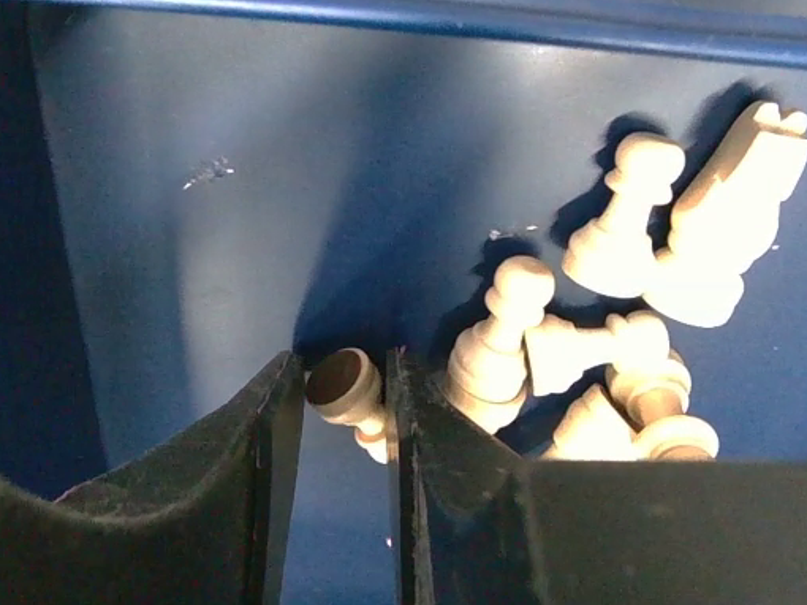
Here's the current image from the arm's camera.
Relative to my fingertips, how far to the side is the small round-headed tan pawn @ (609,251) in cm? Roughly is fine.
5 cm to the right
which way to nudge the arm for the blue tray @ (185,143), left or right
left
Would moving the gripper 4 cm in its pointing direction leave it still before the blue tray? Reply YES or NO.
NO
